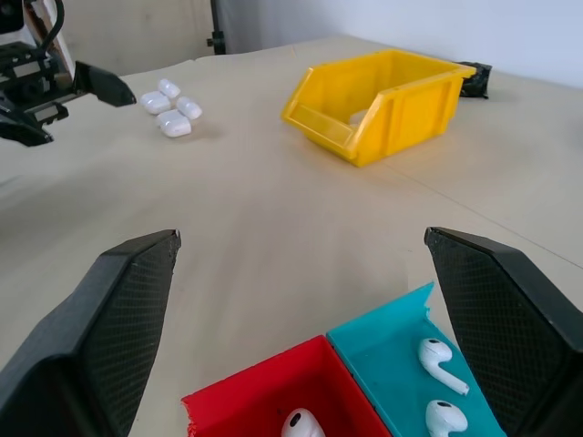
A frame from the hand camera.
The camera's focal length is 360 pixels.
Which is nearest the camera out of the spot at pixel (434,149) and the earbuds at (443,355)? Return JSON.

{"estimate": "earbuds at (443,355)"}

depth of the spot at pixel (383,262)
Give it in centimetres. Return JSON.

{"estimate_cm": 27.6}

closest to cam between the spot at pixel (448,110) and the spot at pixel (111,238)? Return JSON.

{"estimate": "spot at pixel (111,238)"}

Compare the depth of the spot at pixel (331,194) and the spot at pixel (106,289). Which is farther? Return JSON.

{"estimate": "spot at pixel (331,194)"}

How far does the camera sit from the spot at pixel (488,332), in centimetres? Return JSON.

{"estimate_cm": 7.3}

